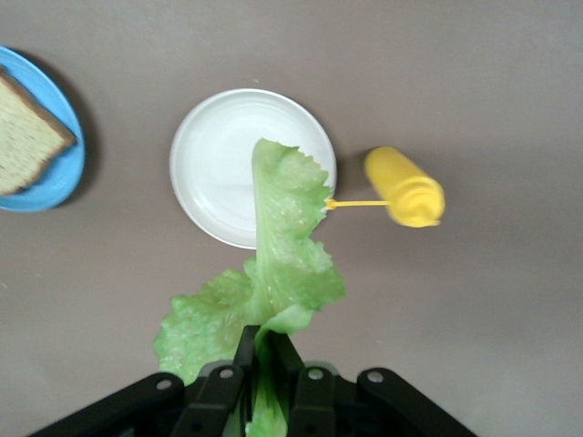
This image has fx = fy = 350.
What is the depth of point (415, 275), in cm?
49.9
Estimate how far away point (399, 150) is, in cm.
43.2
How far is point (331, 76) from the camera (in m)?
0.403
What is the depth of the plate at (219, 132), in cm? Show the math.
Actual size ≈ 19.6 cm
Edge pixels: (183, 209), (309, 113)
Size in the image = sqrt((309 - 183)^2 + (209 - 113)^2) = 158 px
Distance from the camera = focal length * actual size / size in the image = 350 * 19.6 / 158 = 43.4 cm
